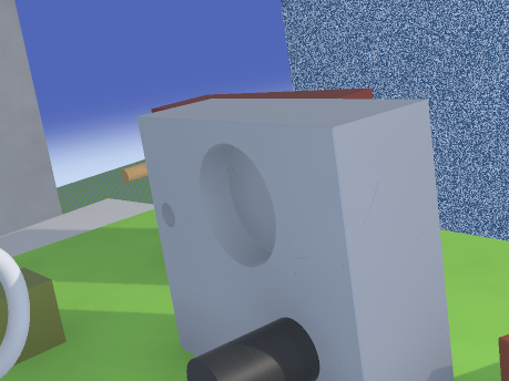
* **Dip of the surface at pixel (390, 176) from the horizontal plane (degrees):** 90
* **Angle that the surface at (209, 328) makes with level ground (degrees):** 90
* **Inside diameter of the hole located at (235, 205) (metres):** 0.049
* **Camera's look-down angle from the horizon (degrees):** 14
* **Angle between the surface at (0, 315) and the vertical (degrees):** 0
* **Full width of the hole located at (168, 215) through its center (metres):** 0.012
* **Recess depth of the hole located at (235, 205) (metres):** 0.015
